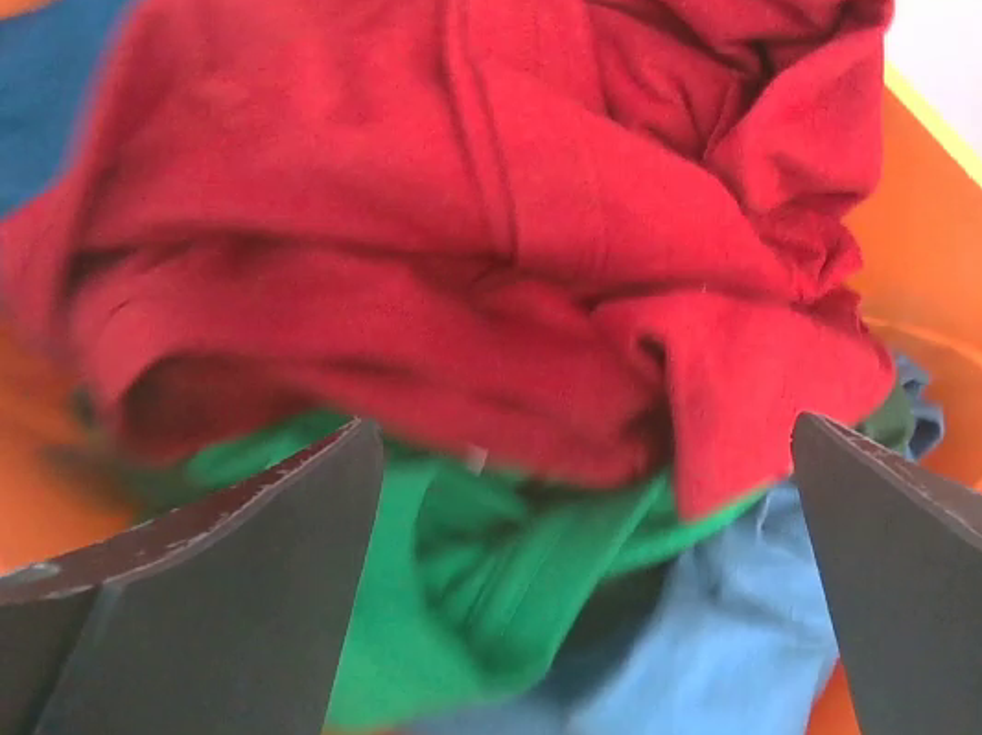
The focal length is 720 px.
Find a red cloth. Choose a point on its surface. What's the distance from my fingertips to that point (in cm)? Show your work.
Where the fingertips would meet: pixel (586, 432), depth ≈ 14.9 cm
Red cloth: pixel (505, 198), depth ≈ 19.4 cm
Forward = object depth - fingertip depth = 19.4 - 14.9 = 4.5 cm
Right of the fingertips ≈ -2.2 cm
Down from the fingertips ≈ -5.8 cm
Distance = √(forward² + right² + down²) = √(4.5² + (-2.2)² + (-5.8)²) = 7.7 cm
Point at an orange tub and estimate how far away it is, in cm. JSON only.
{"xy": [968, 286], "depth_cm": 27.0}
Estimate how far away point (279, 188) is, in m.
0.182
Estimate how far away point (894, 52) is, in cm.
36.5
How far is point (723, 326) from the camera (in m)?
0.204
